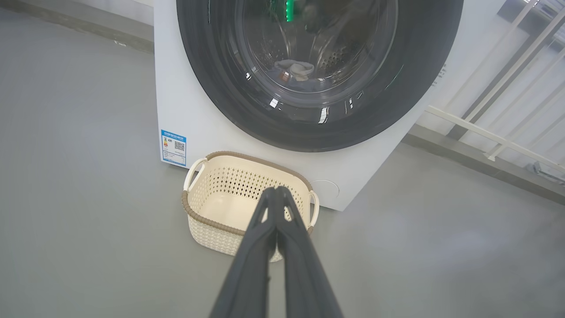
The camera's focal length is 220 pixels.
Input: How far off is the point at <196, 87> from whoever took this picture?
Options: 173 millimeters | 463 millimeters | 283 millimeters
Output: 463 millimeters
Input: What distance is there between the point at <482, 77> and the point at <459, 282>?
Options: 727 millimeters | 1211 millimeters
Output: 1211 millimeters
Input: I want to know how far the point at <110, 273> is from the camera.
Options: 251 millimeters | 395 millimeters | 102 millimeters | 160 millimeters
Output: 395 millimeters
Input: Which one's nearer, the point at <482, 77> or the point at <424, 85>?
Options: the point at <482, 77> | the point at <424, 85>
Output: the point at <424, 85>
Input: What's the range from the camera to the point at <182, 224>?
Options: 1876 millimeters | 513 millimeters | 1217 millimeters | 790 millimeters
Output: 513 millimeters
